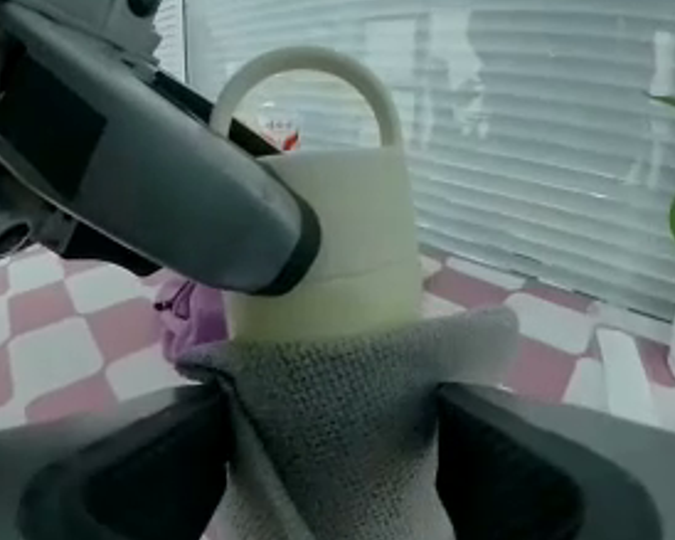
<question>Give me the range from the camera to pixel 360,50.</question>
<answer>0.448 m</answer>
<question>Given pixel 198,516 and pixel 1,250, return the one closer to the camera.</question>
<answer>pixel 198,516</answer>
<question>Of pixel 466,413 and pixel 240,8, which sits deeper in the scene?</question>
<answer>pixel 240,8</answer>
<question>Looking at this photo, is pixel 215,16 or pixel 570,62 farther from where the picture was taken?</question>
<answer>pixel 215,16</answer>
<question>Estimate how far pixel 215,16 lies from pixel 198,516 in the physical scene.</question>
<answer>0.777 m</answer>
